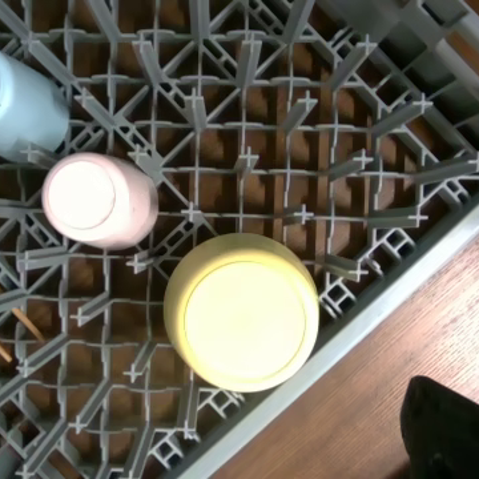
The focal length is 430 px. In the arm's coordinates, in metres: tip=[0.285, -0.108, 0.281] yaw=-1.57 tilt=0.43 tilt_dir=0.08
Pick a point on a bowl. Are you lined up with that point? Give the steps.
Bowl: at (241, 310)
Where the gripper would land: (207, 289)
Error right in the picture ≈ 0.023 m
Error up in the picture ≈ -0.014 m
Picture right, in the arm's axes = (cos(yaw), sin(yaw)) = (cos(-1.57), sin(-1.57)) = (0.001, -1.000)
Picture up, in the arm's axes = (-sin(yaw), cos(yaw)) = (1.000, 0.001)
Move = error right * picture right + error up * picture up = 0.023 * (0.001, -1.000) + (-0.014) * (1.000, 0.001) = (-0.014, -0.023) m
New position = tip + move = (0.285, -0.108) + (-0.014, -0.023) = (0.271, -0.131) m
Distance to move = sqrt((-0.014)^2 + (-0.023)^2) = 0.027 m
Lined up (within 0.02 m)? 0.027 >= 0.02, so no
